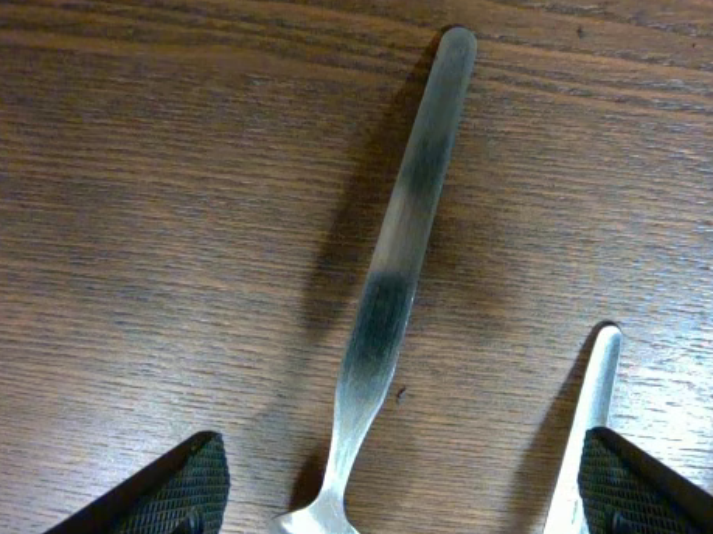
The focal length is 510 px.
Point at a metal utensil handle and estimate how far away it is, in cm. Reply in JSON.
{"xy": [368, 360], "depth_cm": 10.4}
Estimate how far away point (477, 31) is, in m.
0.089
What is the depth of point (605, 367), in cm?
11.4
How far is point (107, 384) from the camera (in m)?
0.120
